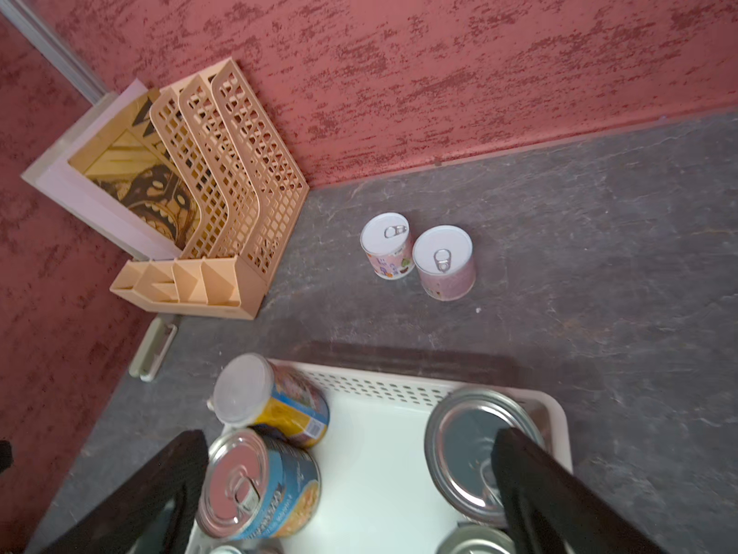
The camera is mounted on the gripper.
How far does the spot at (429, 354) lie from the point of view of this shot (millimeters)? Reply in plain English. Answer: The distance between the camera and the spot at (429, 354) comes out to 411 mm.
Distance to the spot at (152, 375) exceeds distance to the blue-labelled can near (262, 484) by how much (millimeters)? Reply in plain English. Answer: The range offset of the spot at (152, 375) beyond the blue-labelled can near (262, 484) is 269 mm.
What is the distance between the spot at (429, 354) and the blue-labelled can near (262, 484), measured point to point (millimeters)? Reply in plain English. Answer: The spot at (429, 354) and the blue-labelled can near (262, 484) are 234 mm apart.
